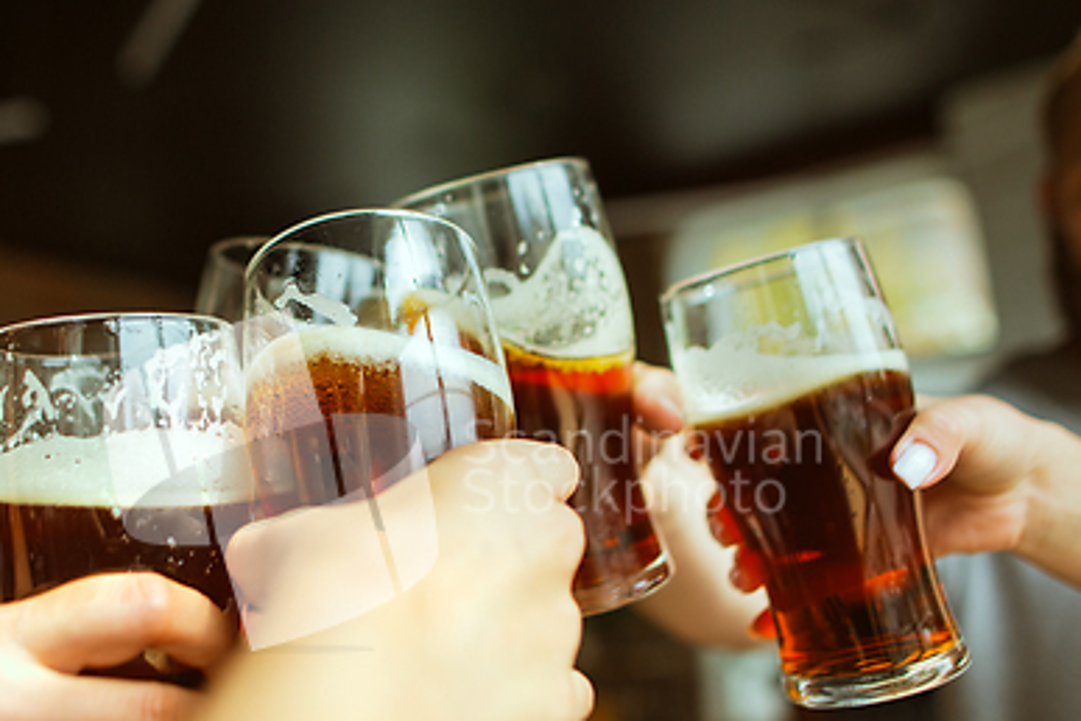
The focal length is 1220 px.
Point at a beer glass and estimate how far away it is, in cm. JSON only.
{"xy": [367, 367], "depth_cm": 31.3}
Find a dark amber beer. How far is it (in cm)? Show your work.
Position in the image: (814, 465)
Edge pixels: (758, 264), (886, 700)
Size in the image = √((886 − 758)² + (700 − 264)²) = 454 px
Real size ≈ 15.5 cm
Distance = focal length × real size / size in the image = 1220 × 15.5 / 454 = 41.7 cm
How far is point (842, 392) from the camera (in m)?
0.408
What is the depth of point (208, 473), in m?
0.322
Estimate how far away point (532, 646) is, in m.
0.293
